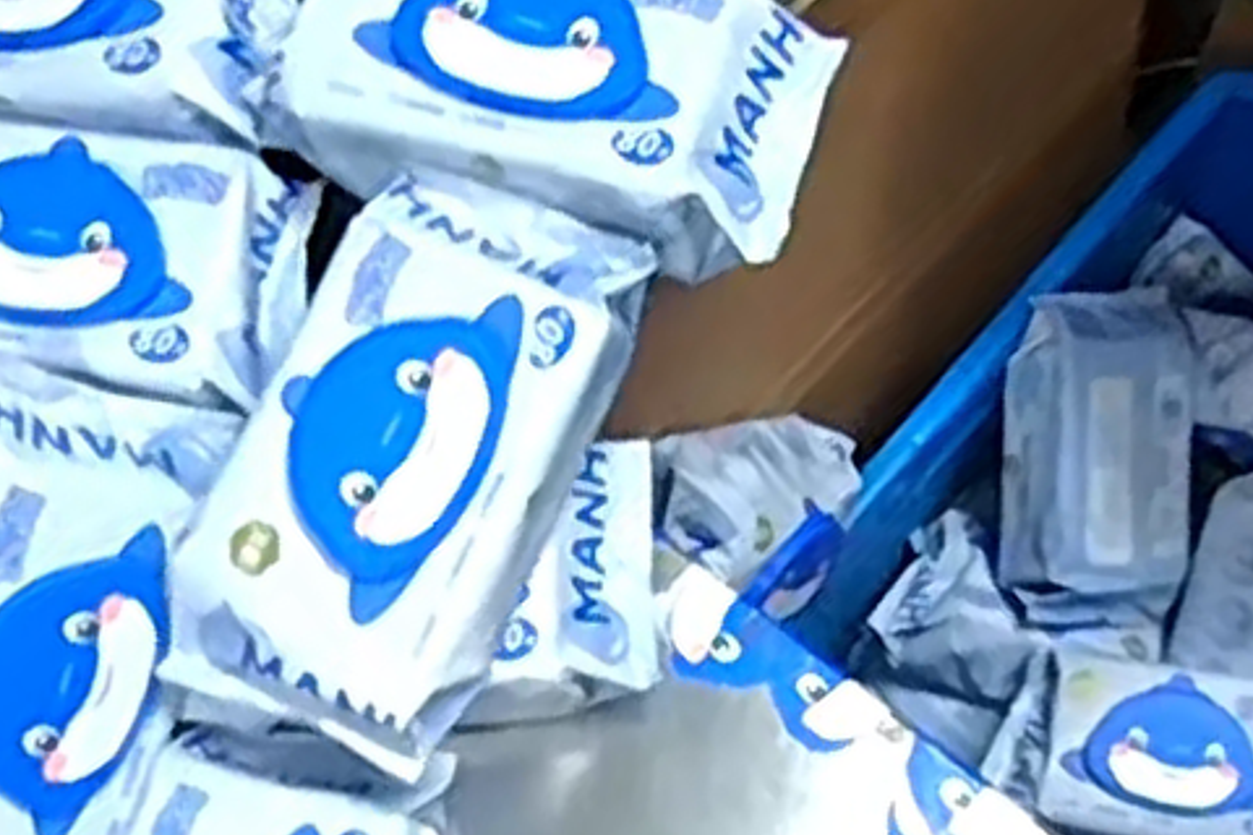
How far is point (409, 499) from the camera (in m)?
0.580
